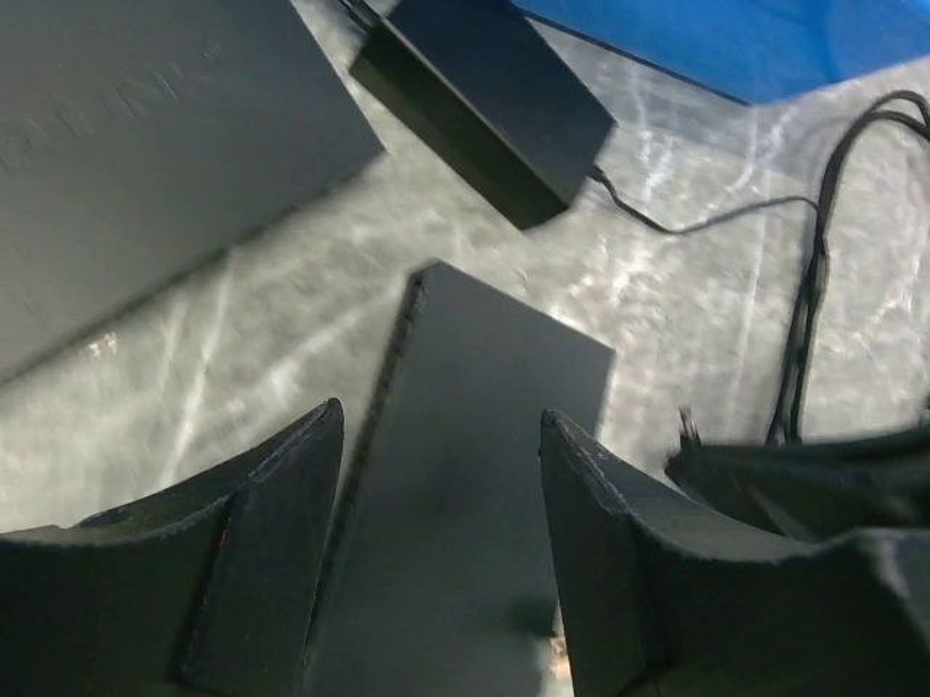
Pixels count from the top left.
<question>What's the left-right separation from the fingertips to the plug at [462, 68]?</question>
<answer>Right by 0.4 cm</answer>
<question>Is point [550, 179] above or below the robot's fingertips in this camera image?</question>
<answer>Above</answer>
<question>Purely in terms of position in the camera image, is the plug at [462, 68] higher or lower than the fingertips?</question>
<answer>Higher</answer>
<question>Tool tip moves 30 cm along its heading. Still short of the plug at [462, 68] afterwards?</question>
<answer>No</answer>
